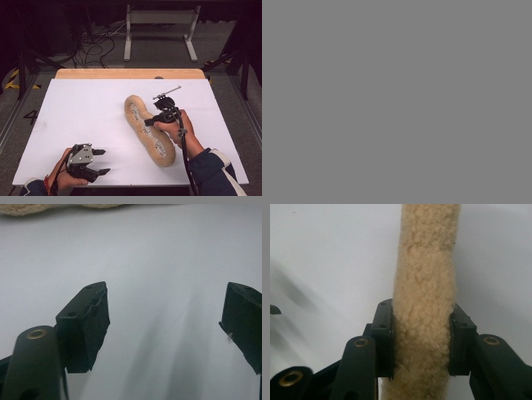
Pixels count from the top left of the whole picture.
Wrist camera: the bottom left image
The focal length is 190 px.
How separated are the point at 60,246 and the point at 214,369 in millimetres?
173

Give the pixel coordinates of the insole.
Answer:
[54,205]

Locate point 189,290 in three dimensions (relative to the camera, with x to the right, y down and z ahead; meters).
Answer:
(0.048, -0.009, 0.153)

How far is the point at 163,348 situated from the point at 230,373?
0.046m

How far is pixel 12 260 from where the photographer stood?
0.627 ft

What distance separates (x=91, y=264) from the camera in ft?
0.586

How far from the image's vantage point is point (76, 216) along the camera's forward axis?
0.222 metres

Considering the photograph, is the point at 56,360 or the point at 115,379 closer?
the point at 56,360

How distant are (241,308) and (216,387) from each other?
58 millimetres

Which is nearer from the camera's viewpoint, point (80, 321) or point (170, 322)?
point (80, 321)

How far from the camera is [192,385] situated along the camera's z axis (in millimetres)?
115

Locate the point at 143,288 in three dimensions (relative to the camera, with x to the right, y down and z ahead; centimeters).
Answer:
(1.1, -1.1, 15.9)

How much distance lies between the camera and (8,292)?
0.170 metres

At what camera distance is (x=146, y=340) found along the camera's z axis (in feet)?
0.441

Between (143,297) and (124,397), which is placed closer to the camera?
(124,397)

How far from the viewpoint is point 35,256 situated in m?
0.192

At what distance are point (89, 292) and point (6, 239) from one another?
0.551 feet

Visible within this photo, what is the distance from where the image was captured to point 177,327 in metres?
0.137
